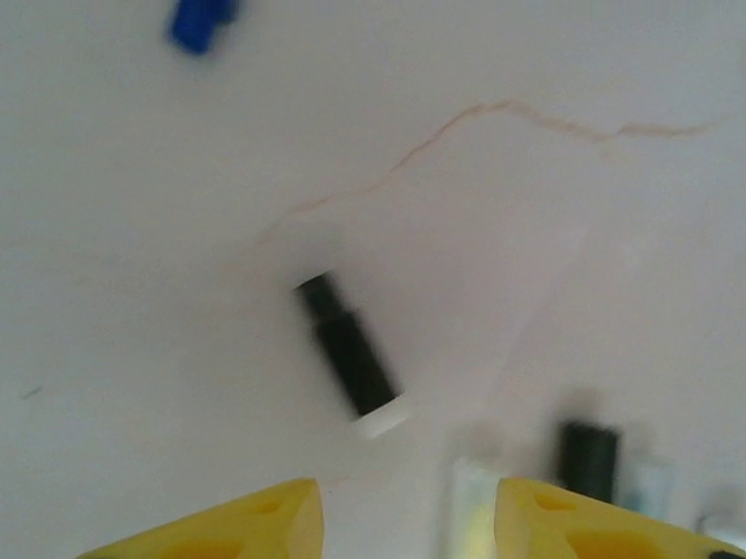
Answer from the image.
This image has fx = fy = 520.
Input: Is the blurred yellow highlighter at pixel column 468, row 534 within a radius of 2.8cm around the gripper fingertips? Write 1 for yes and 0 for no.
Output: 0
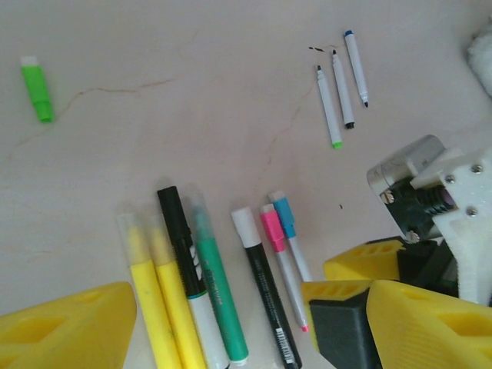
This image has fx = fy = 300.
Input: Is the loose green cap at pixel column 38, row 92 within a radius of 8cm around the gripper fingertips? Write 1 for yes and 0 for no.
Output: 0
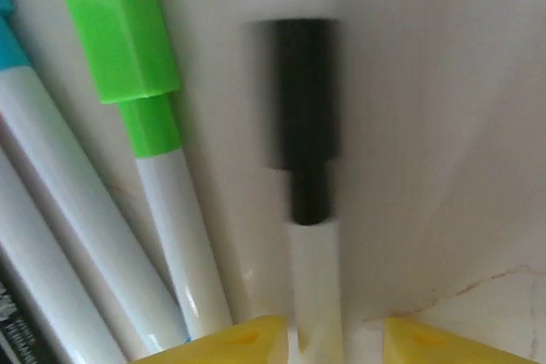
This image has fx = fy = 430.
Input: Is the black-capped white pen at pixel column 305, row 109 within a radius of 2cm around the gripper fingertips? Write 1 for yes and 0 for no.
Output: 0
